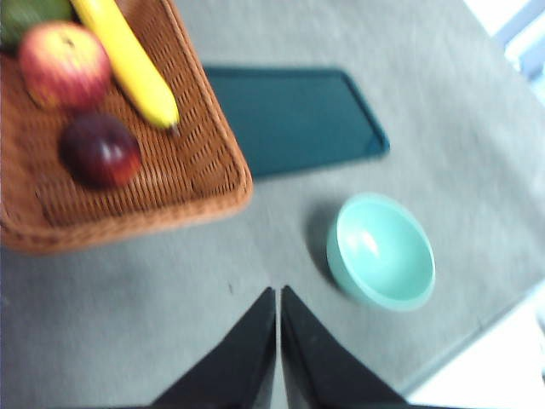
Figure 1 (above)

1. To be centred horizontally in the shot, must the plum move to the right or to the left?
Right
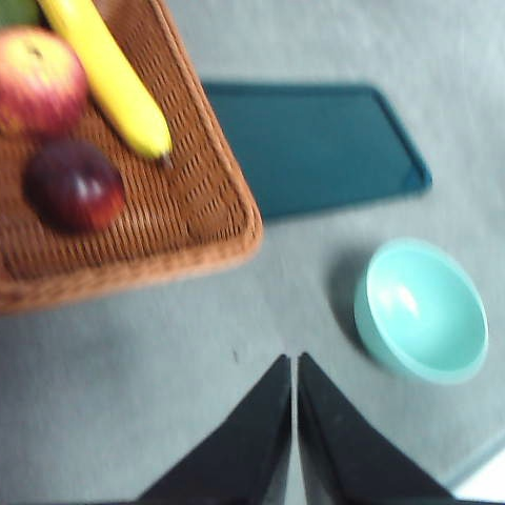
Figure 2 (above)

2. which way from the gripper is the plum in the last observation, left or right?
Left
